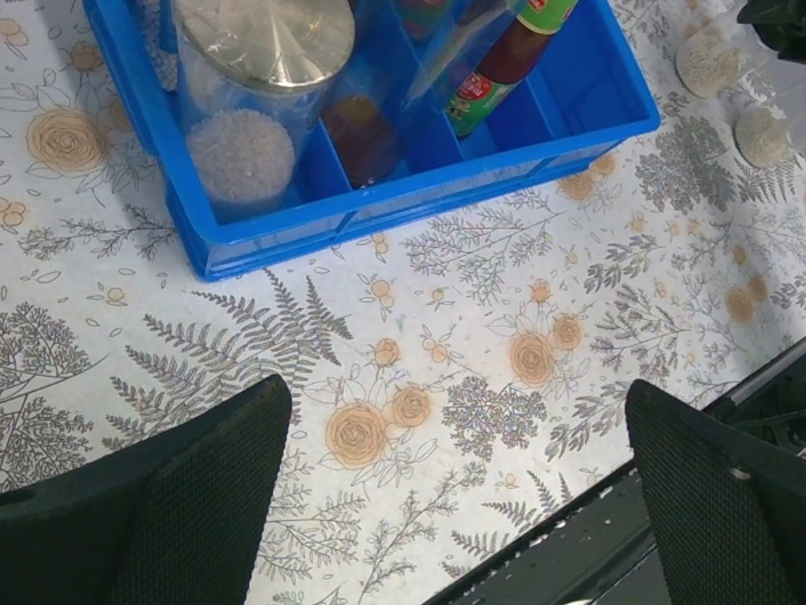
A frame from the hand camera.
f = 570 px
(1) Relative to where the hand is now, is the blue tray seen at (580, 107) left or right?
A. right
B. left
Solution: A
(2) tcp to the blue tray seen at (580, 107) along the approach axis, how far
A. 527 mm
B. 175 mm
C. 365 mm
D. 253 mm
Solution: C
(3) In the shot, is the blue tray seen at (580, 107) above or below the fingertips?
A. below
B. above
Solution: B
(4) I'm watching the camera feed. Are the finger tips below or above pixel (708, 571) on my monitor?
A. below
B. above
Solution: B
